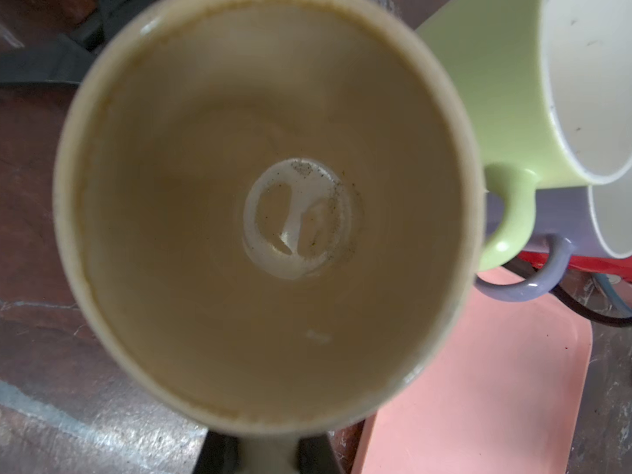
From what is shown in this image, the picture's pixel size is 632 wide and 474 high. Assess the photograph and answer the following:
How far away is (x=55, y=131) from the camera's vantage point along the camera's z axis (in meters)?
0.109

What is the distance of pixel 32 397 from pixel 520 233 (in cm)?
20.1

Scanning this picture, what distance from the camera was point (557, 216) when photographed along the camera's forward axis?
0.538ft

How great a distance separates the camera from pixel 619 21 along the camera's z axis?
130mm

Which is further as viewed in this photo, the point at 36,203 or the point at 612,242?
the point at 612,242

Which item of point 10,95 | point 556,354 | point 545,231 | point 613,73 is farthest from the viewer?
point 556,354

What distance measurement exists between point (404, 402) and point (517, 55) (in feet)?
0.663

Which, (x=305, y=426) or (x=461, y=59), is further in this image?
(x=461, y=59)

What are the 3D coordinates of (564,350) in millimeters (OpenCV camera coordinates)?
(251, 110, 335)

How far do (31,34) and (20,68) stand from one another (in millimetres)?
24

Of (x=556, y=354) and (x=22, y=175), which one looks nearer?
(x=22, y=175)

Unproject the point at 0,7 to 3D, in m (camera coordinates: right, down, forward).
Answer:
(-0.122, -0.083, 0.099)

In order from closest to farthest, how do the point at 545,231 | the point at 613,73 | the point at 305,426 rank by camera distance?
the point at 305,426 < the point at 613,73 < the point at 545,231

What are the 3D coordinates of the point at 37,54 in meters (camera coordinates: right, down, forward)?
(-0.101, -0.062, 0.094)

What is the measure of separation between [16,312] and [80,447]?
0.064m

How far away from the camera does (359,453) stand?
195mm

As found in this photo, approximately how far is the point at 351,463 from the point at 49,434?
0.568 ft

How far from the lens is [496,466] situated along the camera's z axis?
282 millimetres

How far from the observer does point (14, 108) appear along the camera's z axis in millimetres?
102

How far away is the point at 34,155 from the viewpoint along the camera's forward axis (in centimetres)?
10.6

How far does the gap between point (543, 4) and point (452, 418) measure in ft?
0.830

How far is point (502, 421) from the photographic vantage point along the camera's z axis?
284 millimetres

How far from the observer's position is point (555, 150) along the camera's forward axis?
0.103 meters
